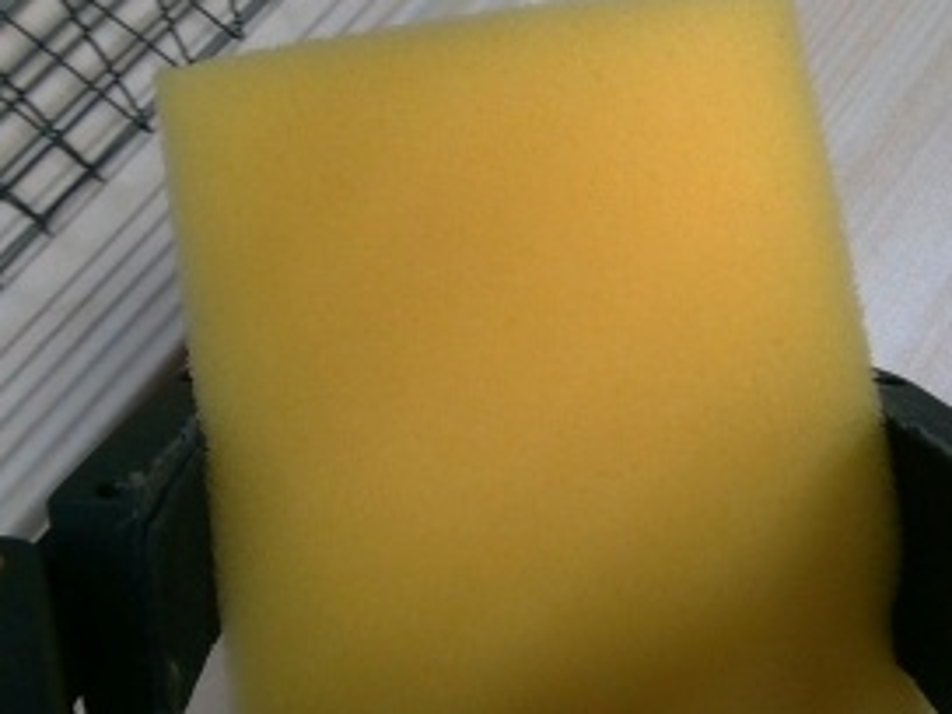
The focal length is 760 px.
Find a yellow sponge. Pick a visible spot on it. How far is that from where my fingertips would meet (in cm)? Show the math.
Where the fingertips would meet: pixel (531, 393), depth ≈ 11.2 cm
Yellow sponge: pixel (526, 404), depth ≈ 7.5 cm
Ahead = object depth - fingertip depth = 7.5 - 11.2 = -3.7 cm
Right of the fingertips ≈ -0.4 cm
Down from the fingertips ≈ -0.1 cm
Straight-line distance = √(ahead² + right² + down²) = √((-3.7)² + (-0.4)² + (-0.1)²) = 3.7 cm
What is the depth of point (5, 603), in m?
0.060
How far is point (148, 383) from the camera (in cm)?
14.2
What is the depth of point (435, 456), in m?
0.075
